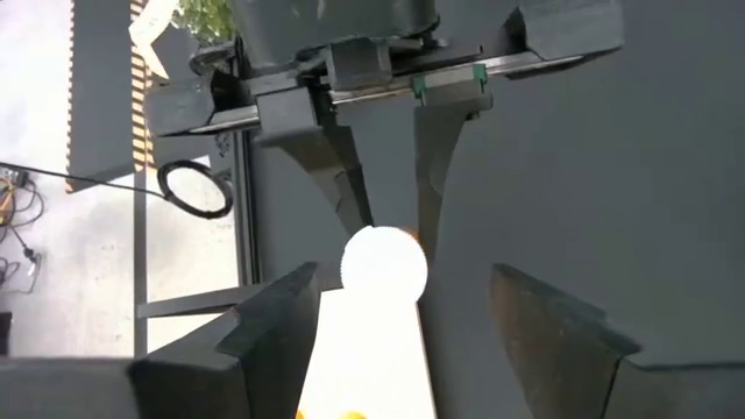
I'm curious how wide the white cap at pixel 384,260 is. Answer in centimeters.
2.5 cm
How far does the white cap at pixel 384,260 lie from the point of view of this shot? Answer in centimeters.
11.1 cm
